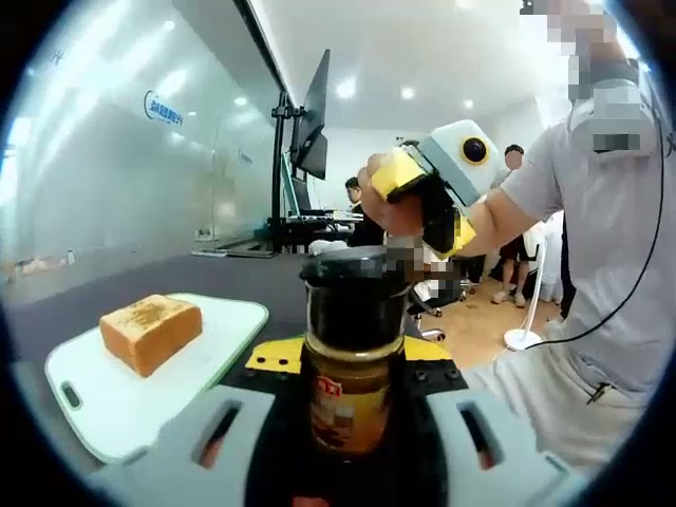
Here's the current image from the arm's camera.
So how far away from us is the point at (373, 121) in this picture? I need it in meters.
About 3.044 meters from the camera.
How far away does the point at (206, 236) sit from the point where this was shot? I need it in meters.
Somewhere near 0.933 meters.
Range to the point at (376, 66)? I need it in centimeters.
That's 171.3 centimeters.
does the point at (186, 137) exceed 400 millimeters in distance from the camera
yes
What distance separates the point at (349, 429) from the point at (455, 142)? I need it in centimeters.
About 20.9 centimeters apart.
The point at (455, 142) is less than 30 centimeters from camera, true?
yes
